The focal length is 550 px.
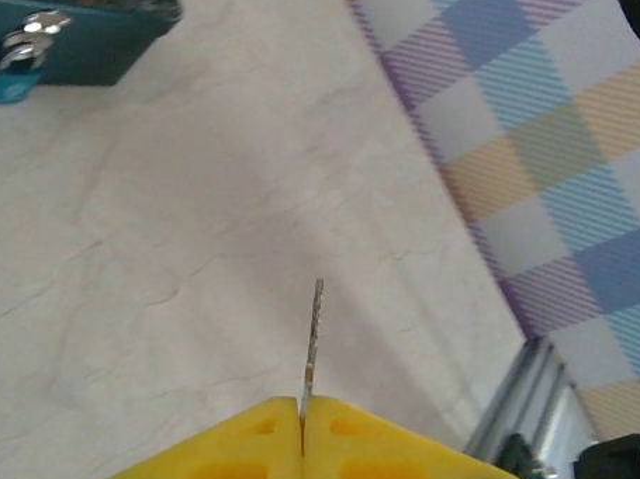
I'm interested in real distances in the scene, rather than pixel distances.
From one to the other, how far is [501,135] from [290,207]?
0.39 meters

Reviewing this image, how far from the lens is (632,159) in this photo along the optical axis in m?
0.65

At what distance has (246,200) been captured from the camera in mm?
412

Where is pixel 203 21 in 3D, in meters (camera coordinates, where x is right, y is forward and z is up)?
(-0.099, 0.458, 0.185)

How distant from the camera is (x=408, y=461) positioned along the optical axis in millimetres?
73

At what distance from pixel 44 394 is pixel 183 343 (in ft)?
0.28

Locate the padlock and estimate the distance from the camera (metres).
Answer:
[16, 70], 0.276 metres

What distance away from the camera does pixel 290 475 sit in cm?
6.8

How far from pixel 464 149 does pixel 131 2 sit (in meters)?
0.54

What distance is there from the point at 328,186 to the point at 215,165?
0.13m

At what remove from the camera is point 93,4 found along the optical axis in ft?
0.88

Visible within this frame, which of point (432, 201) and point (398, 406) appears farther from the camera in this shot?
point (432, 201)

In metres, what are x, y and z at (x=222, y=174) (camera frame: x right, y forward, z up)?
(-0.072, 0.404, 0.048)

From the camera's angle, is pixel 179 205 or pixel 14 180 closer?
pixel 14 180

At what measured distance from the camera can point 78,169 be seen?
31.5 cm

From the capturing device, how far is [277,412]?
0.277 ft

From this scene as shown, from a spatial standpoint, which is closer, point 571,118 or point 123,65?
point 123,65

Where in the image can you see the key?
[311,335]

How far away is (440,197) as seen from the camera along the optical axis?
673mm
